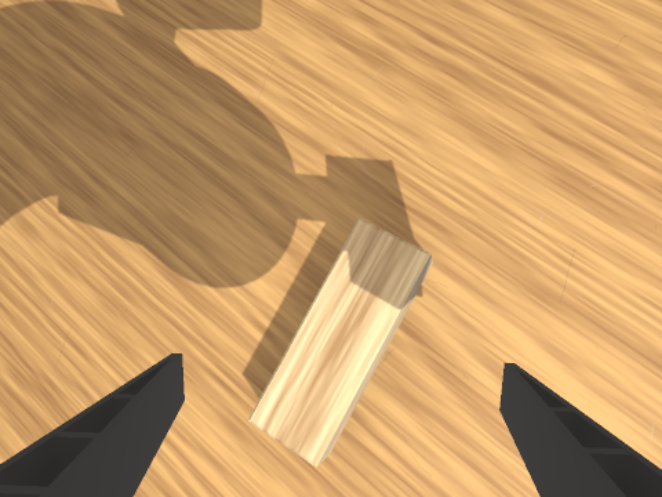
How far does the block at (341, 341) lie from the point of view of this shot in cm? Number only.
20.5
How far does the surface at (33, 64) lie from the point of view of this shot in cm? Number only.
30.5
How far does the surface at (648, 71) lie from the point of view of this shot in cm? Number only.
21.9
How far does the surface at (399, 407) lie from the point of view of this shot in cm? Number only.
21.9
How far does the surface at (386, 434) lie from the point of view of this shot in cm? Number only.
21.8
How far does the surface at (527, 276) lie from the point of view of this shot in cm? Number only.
21.6
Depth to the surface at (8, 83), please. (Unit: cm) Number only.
30.7
